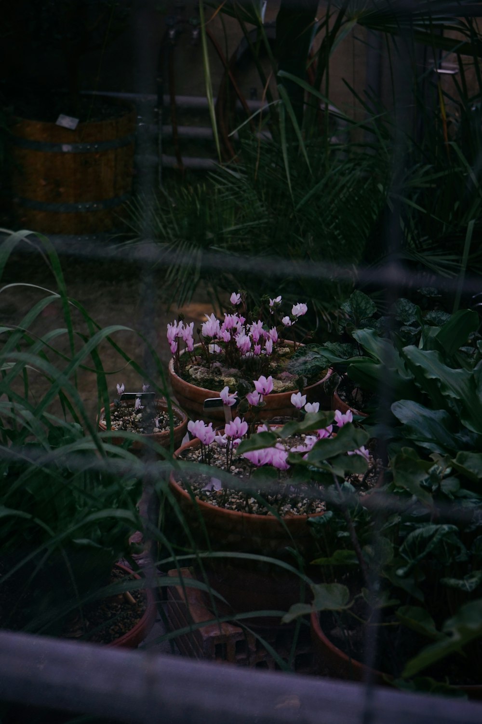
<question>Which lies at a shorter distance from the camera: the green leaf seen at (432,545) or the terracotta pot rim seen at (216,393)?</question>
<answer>the green leaf</answer>
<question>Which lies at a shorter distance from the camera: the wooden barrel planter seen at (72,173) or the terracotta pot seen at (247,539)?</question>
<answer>the terracotta pot</answer>
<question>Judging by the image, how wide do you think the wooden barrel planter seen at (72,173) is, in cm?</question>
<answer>43.8 centimetres</answer>
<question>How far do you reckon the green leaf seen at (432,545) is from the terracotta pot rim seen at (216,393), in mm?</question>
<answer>721 millimetres</answer>
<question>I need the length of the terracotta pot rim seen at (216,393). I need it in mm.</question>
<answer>290 millimetres</answer>
